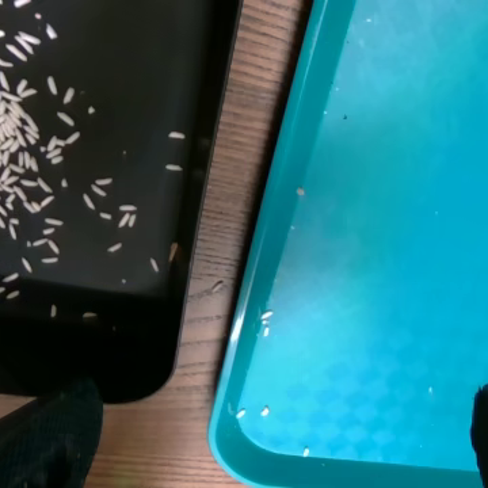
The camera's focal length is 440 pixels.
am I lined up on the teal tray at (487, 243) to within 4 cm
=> nope
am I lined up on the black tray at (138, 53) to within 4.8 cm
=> nope
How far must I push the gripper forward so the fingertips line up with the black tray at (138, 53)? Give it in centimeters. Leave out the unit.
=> 10.6
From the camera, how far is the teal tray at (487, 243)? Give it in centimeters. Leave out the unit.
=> 21.3
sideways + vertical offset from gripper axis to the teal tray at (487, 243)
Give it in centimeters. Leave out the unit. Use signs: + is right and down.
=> (9.7, 2.1)
